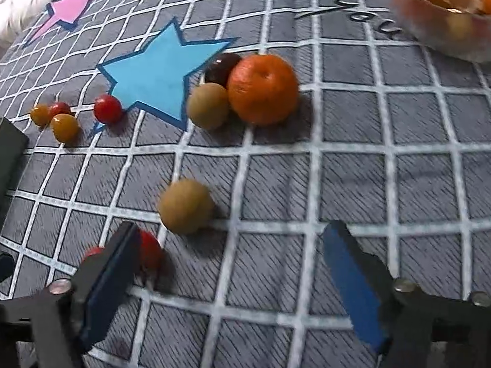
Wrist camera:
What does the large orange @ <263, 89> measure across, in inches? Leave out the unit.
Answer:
1.5
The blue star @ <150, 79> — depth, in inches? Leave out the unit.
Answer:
8.8
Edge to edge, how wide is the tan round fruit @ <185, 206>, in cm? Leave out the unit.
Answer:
2.8
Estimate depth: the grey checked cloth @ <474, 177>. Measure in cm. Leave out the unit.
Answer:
11.6
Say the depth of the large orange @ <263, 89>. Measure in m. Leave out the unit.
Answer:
0.148
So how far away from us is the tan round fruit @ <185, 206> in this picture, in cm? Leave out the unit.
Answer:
13.5
